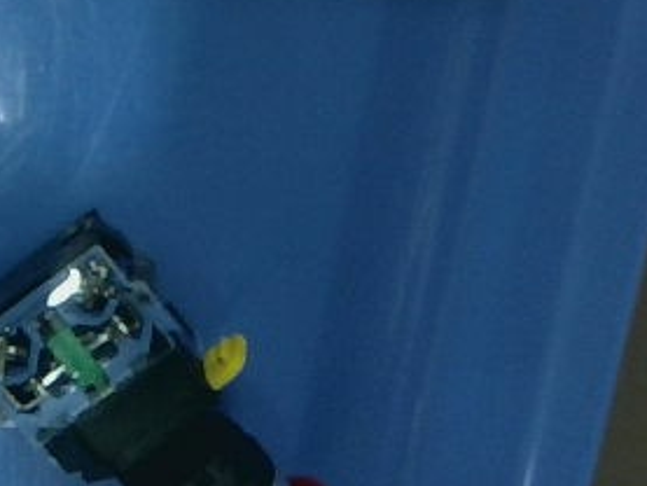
In the real scene, the surface at (x=332, y=155) and the button at (x=122, y=435) are separated by 70 mm, point to point.
A straight line from the surface at (x=437, y=382) to the surface at (x=510, y=459) would be 23 mm long.
Between the surface at (x=367, y=78) and the surface at (x=484, y=113), the distance is 26 mm.
The segment joining the surface at (x=624, y=314) and the surface at (x=484, y=307) has a length of 28 mm.
